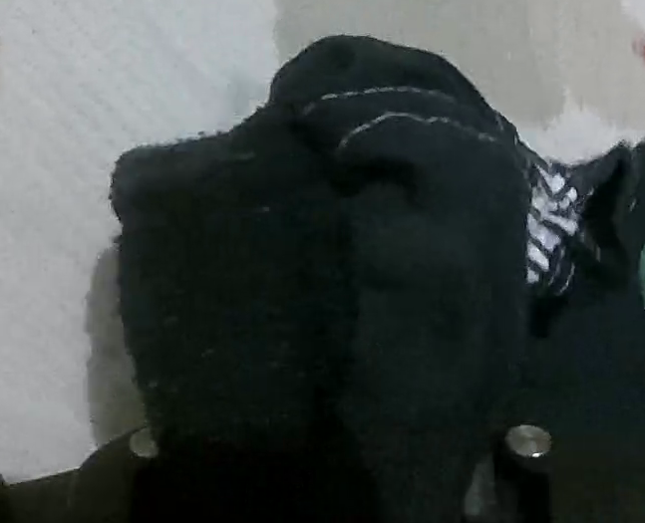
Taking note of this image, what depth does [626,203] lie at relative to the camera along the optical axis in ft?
0.61

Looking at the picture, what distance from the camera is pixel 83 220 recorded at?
0.475ft

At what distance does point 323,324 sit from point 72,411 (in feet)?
0.23

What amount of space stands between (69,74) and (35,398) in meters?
0.09

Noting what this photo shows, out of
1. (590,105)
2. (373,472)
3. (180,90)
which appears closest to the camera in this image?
(373,472)

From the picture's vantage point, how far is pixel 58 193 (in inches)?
5.67

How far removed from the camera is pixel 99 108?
0.15 metres

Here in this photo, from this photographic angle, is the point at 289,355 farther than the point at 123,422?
No

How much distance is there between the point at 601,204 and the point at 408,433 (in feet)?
0.41

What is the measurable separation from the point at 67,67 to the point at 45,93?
0.01 metres

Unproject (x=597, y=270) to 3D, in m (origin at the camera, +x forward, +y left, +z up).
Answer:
(0.174, -0.083, -0.005)

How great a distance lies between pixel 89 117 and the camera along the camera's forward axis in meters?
0.15

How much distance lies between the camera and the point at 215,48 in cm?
17.2

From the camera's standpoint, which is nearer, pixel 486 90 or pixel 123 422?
pixel 123 422

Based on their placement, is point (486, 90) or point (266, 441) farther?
point (486, 90)

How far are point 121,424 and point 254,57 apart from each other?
11.1 centimetres

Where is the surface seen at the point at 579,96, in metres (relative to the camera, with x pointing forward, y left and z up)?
(0.229, -0.106, 0.065)

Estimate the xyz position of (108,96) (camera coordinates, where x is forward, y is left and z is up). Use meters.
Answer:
(0.156, 0.059, 0.044)

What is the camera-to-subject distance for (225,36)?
17.5 cm

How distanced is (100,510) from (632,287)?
0.17m

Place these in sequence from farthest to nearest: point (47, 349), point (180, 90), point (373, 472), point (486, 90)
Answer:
1. point (486, 90)
2. point (180, 90)
3. point (47, 349)
4. point (373, 472)

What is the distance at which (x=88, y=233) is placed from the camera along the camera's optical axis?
14.5cm

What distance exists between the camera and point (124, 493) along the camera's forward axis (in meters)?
0.08
